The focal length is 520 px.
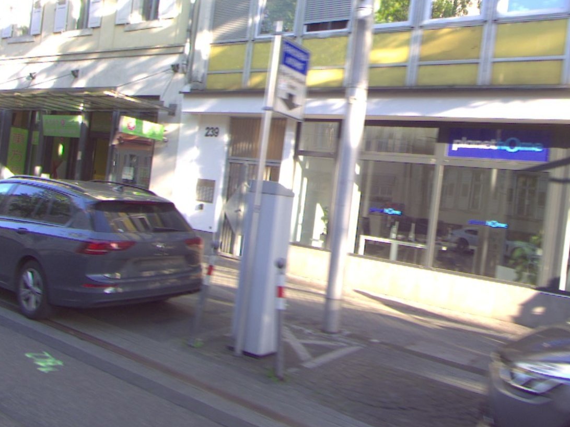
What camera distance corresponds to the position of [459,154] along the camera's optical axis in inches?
331

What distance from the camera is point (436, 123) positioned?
8630mm

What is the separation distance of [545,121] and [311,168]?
16.3 ft

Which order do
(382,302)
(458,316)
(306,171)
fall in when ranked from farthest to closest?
(306,171) > (382,302) > (458,316)

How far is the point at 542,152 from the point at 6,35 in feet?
56.0

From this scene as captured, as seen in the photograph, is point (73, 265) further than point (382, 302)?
No

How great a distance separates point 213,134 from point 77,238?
6.67m

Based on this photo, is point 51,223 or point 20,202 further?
point 20,202

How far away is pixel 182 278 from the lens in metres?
5.97

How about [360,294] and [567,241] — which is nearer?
[567,241]

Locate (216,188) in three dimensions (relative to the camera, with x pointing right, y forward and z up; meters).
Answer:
(-1.48, 11.76, 0.53)

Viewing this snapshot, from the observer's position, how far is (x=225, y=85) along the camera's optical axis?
38.4ft

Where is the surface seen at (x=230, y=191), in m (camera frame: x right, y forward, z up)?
(-1.28, 12.73, 0.51)

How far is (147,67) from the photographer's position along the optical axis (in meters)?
13.3

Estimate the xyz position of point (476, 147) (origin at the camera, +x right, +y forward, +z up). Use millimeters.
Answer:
(3172, 8213, 1045)

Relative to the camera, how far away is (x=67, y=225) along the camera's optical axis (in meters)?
5.76

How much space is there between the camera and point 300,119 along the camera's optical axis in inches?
214

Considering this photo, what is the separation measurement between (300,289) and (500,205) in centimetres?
736

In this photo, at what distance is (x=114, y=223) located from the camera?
5.66 metres

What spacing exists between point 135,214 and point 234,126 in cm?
616

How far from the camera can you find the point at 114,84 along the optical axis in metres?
14.1

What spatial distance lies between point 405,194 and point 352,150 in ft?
27.7

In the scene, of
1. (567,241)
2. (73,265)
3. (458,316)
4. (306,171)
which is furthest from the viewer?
(306,171)
